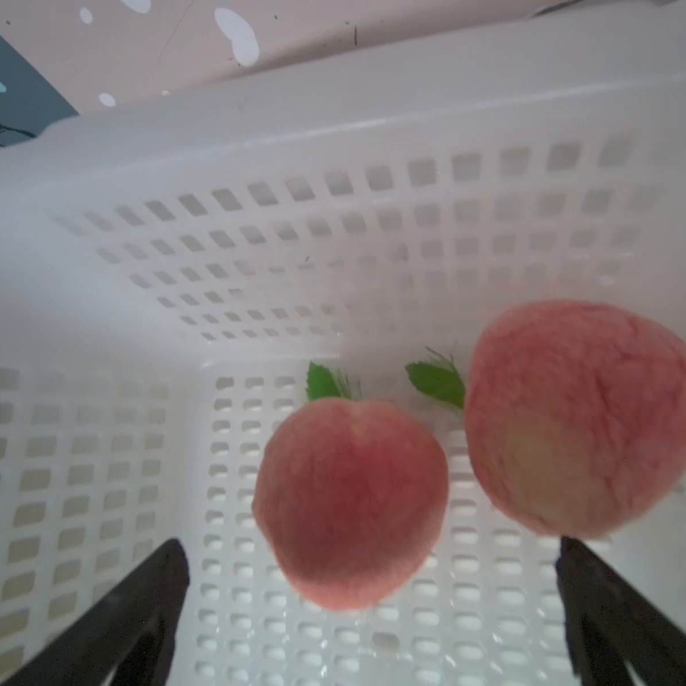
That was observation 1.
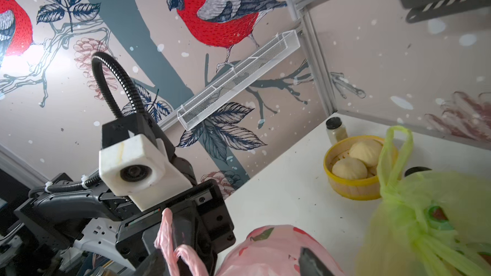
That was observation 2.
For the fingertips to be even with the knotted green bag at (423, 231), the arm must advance 10.0 centimetres.
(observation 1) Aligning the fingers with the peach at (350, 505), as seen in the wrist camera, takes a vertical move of 0.7 centimetres up.
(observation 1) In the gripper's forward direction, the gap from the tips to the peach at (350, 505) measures 0.9 centimetres.
